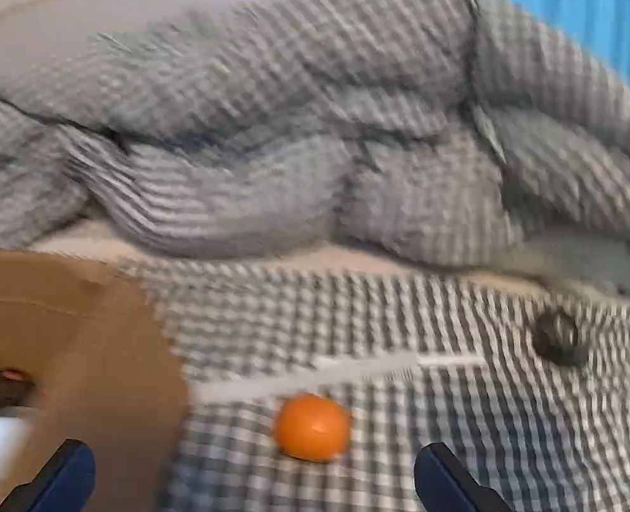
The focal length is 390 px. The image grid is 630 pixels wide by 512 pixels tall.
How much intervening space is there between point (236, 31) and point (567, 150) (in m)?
0.40

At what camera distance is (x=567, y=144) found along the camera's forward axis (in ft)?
1.15

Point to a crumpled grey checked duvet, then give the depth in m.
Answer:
(301, 154), 0.437 m

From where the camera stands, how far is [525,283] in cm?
48.6

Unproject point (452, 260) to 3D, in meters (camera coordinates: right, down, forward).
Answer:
(0.165, 0.000, 0.448)

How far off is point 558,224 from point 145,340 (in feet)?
1.63

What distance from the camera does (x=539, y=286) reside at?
0.48 metres

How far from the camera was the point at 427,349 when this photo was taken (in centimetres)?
36.7

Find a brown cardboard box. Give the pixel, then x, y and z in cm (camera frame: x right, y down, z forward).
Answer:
(117, 343), at (-9.7, 4.1, 17.1)

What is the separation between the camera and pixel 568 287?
0.44 metres

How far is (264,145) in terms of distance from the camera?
45.4 cm

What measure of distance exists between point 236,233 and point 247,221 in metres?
0.02

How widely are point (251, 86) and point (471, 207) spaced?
28.4 cm

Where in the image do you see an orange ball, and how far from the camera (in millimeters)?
[312,427], 247 millimeters

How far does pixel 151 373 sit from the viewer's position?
0.650ft

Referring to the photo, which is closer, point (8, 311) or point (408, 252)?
point (8, 311)

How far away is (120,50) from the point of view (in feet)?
1.45

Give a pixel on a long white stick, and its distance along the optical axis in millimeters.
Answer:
(333, 375), 322 millimeters

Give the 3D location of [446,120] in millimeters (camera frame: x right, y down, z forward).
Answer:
(169, -176, 457)

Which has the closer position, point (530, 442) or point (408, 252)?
point (530, 442)
